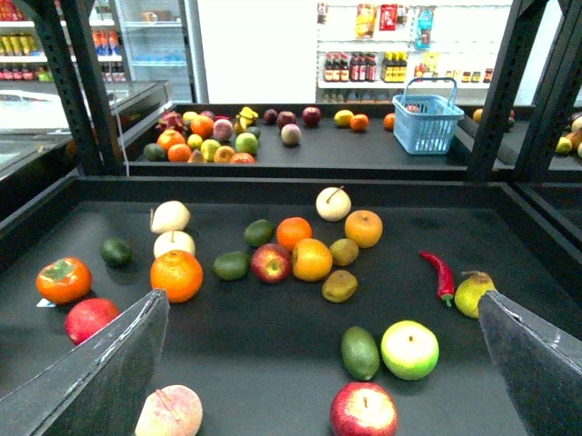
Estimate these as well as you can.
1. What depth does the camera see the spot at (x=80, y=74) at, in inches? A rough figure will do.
35 in.
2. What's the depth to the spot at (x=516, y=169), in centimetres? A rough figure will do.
107 cm.
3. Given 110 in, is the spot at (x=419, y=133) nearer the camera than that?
Yep.
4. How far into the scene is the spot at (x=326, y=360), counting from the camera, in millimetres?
595 mm.
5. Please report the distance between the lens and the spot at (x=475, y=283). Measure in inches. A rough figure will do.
26 in.
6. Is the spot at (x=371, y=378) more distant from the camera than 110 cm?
Nope.
